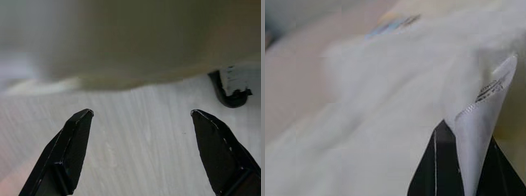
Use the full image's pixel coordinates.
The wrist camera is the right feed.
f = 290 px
Of the two, the surface at (x=331, y=24) and the small white fabric tag seen at (x=484, y=113), which is closest to the camera?
Answer: small white fabric tag seen at (x=484, y=113)
Judge whether the surface at (x=465, y=103) lies more than 10 cm away from the camera.
Answer: nope
What depth does the camera see the surface at (x=462, y=185) at, in cm?
Answer: 6.9
Seen from the camera, which is farther off, the surface at (x=339, y=16) or the surface at (x=459, y=189)?
Answer: surface at (x=339, y=16)
